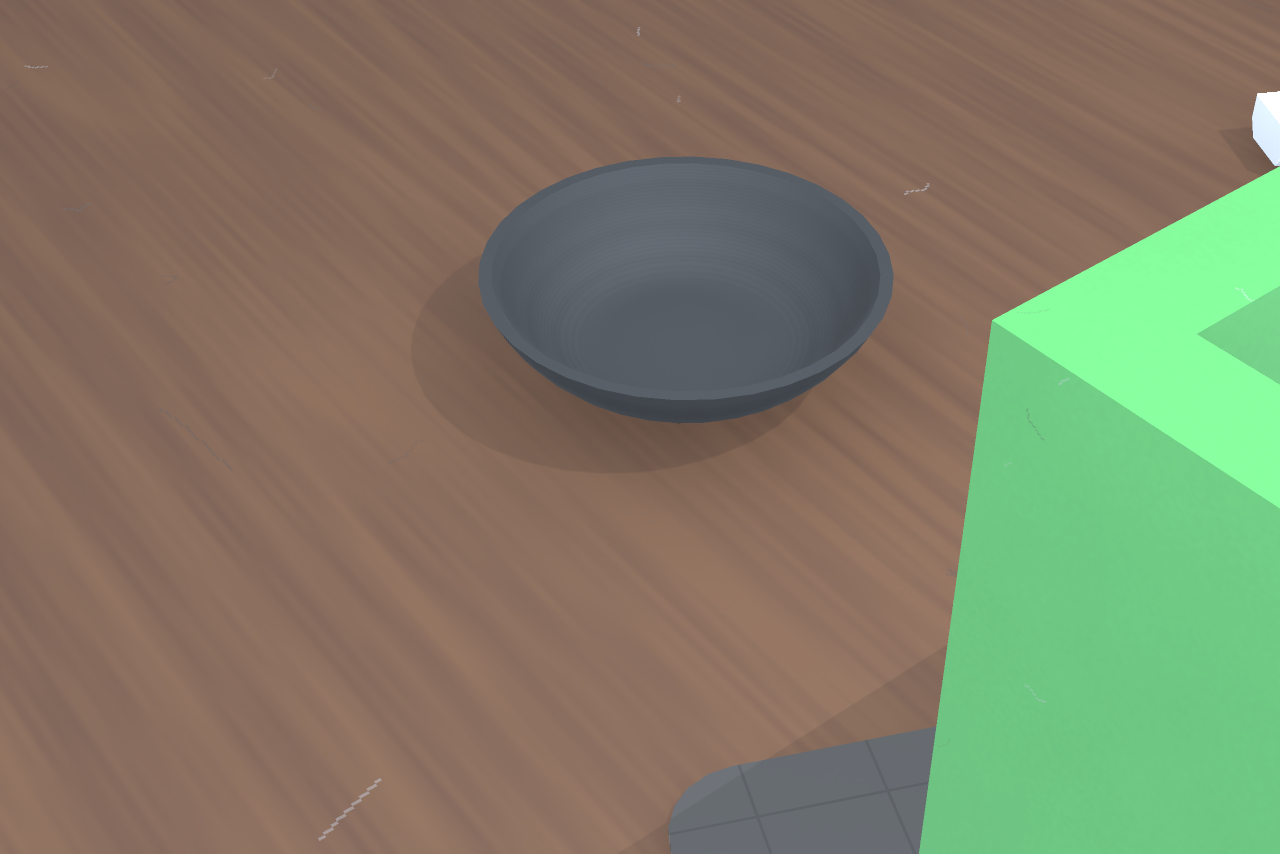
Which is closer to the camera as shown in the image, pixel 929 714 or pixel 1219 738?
pixel 1219 738

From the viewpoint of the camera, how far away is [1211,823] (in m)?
0.194

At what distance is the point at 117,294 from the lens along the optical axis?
482mm

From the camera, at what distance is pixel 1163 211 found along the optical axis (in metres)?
0.506

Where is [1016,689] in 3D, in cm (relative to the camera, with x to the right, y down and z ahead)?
(4.0, 2.8, 21.1)

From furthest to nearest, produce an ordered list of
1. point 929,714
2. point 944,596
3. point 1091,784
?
point 944,596, point 929,714, point 1091,784

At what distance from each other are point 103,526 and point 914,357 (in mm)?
187

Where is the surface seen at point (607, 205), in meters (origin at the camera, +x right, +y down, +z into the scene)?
(-0.008, -0.054, 0.478)

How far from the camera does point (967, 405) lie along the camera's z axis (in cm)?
44.7

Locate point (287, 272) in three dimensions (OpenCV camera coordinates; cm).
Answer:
(-8.8, -3.8, 48.8)

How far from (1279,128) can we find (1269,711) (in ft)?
1.194

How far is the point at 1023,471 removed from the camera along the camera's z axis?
0.639ft

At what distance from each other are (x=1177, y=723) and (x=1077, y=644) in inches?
0.51

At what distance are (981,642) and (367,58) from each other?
15.61 inches

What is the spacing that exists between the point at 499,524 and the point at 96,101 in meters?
0.213

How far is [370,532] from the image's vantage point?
0.416m

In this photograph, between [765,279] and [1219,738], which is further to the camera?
[765,279]

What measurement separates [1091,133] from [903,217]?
0.224ft

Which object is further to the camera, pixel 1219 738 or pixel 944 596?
pixel 944 596

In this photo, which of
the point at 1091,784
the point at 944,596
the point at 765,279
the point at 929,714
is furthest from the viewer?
the point at 765,279

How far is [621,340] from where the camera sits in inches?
18.11

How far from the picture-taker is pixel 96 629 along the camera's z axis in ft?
1.297

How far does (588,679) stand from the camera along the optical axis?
384 millimetres
